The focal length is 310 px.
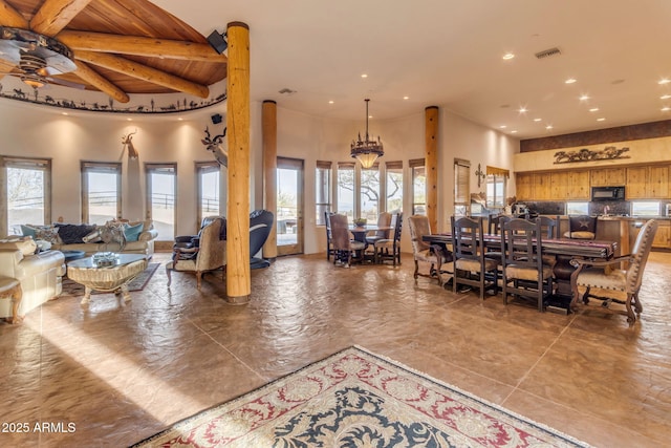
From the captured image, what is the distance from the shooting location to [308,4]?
377 centimetres

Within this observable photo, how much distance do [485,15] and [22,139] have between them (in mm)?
10098

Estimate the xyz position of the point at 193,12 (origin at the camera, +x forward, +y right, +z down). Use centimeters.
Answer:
(393, -179, -267)

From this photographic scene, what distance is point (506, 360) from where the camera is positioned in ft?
8.32

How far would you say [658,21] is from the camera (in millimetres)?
4066

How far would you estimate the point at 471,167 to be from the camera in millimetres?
8641

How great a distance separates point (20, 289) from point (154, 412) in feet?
8.88

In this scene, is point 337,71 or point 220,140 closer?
point 337,71

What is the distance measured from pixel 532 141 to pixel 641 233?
8.83 m

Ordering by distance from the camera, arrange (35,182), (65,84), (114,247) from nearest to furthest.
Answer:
(65,84) < (114,247) < (35,182)

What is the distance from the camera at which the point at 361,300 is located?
4.19 metres

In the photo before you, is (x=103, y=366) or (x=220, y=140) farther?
(x=220, y=140)

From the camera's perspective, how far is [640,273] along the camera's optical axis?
3303 mm

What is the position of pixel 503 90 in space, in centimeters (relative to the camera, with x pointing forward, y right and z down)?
(648, 349, -276)

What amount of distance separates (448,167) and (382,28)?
4.35 metres

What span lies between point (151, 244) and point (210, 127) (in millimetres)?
3304

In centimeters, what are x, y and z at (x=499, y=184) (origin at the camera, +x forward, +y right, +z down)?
(1022, 537, -130)

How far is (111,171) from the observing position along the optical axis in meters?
8.41

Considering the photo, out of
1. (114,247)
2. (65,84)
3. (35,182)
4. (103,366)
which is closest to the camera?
(103,366)

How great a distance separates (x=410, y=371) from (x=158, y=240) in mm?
8389

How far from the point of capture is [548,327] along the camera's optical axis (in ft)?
10.7

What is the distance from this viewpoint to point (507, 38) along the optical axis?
4492mm

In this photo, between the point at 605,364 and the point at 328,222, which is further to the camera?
the point at 328,222
